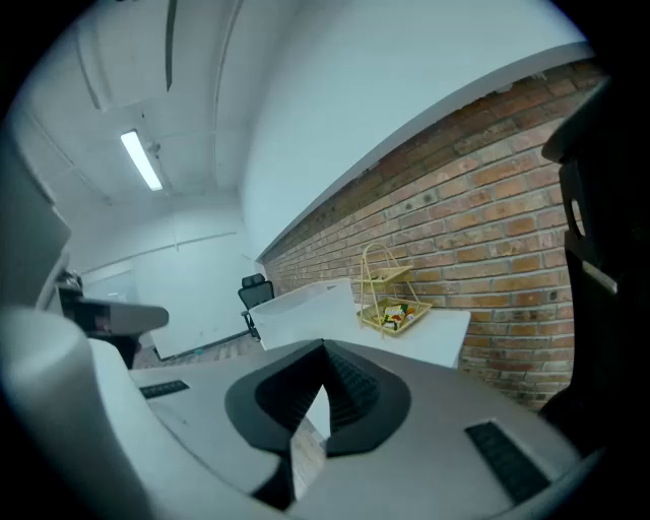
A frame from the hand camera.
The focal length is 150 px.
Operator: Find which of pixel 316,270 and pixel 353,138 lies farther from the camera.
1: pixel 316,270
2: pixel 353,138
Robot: 1
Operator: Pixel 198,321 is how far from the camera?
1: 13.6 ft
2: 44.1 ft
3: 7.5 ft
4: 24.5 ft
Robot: 3
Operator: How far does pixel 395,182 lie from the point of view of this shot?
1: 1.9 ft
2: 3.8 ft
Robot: 1
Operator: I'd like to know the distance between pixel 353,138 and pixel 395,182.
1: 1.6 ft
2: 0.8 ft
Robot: 2
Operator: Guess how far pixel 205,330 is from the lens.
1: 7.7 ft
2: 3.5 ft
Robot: 1
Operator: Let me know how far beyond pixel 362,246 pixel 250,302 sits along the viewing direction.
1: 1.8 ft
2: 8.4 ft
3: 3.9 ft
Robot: 3
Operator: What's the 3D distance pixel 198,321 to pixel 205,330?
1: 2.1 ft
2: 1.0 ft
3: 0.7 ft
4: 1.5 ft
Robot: 3
